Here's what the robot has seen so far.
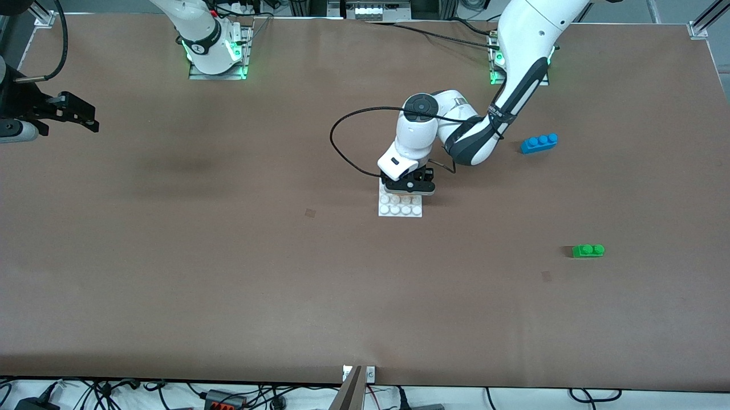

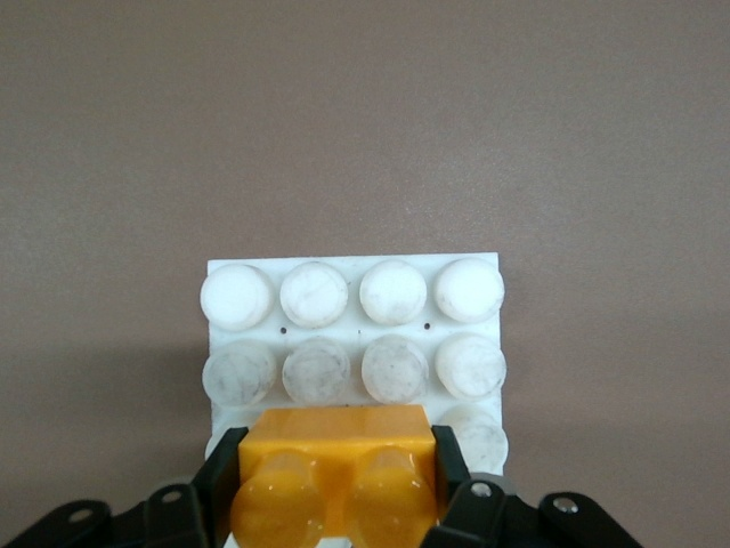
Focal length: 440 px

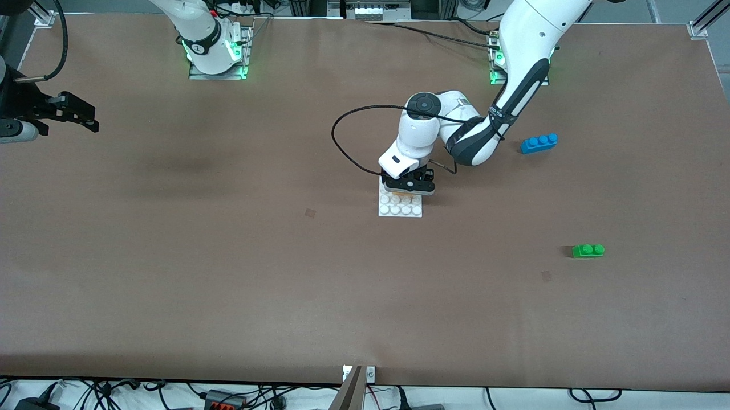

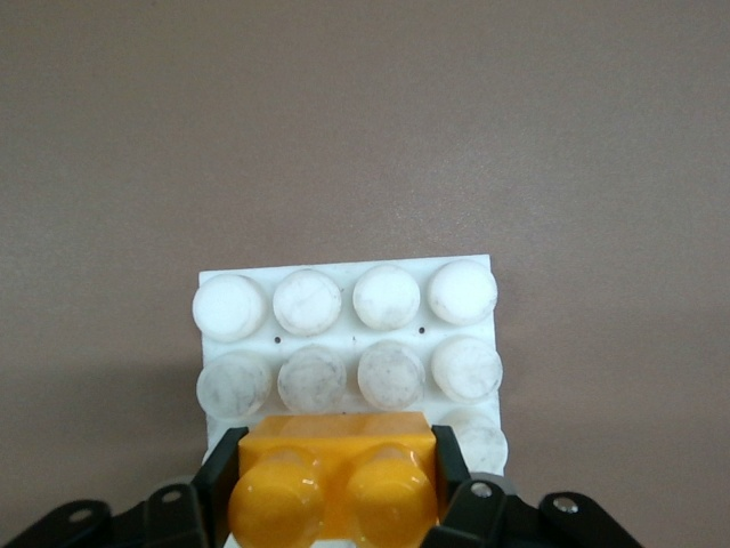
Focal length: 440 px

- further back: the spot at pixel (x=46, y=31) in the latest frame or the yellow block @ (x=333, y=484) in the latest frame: The spot at pixel (x=46, y=31) in the latest frame.
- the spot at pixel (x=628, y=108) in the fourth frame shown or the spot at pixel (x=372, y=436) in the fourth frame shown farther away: The spot at pixel (x=628, y=108) in the fourth frame shown.
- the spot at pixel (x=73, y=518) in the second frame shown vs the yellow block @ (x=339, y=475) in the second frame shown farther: The yellow block @ (x=339, y=475) in the second frame shown.
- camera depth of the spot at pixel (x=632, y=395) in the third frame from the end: 19.8 cm.
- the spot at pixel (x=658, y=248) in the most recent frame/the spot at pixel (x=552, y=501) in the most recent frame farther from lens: The spot at pixel (x=658, y=248) in the most recent frame.
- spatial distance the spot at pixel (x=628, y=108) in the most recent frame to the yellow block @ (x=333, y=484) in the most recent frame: 20.5 cm.
